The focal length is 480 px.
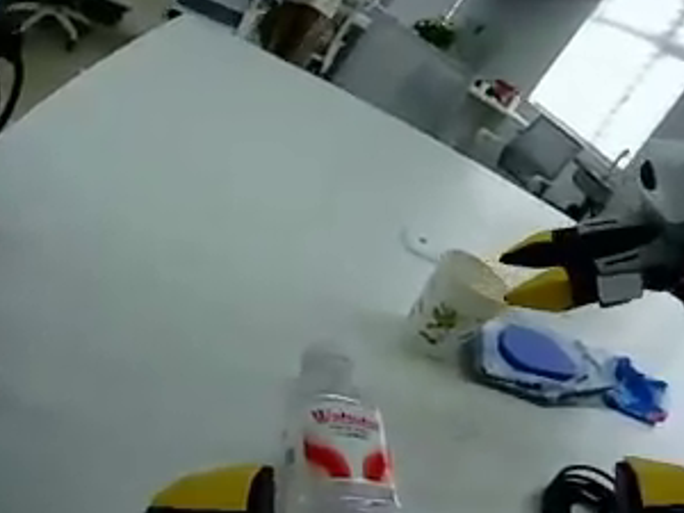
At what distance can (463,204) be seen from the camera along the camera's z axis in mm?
834

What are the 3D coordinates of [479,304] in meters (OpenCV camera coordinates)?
(0.111, 0.039, 0.377)

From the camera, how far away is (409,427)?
0.330 metres

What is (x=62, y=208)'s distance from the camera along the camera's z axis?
32.2 cm

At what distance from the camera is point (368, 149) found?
0.803 metres

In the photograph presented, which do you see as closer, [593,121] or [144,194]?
[144,194]

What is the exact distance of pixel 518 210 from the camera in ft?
3.298

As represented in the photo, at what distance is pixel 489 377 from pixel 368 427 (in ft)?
0.727

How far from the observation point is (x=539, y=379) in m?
0.447

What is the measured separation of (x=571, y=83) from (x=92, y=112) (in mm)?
4464

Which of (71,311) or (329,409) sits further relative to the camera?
(71,311)

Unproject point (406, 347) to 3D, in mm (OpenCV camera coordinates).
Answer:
(55, 79, 410)

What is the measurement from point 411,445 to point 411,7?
6.017 m

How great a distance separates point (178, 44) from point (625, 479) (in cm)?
85.3

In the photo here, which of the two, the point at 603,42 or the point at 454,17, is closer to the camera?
the point at 603,42

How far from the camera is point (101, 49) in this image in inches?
96.36

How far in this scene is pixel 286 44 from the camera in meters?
2.697

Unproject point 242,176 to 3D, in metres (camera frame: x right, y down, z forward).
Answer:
(-0.108, -0.084, 0.503)

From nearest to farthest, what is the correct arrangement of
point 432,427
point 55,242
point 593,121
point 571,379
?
1. point 55,242
2. point 432,427
3. point 571,379
4. point 593,121

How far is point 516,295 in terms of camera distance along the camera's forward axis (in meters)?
0.331

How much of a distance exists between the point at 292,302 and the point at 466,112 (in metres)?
3.432

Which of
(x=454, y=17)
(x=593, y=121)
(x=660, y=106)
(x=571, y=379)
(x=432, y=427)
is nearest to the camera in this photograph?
(x=432, y=427)

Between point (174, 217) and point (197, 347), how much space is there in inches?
5.35
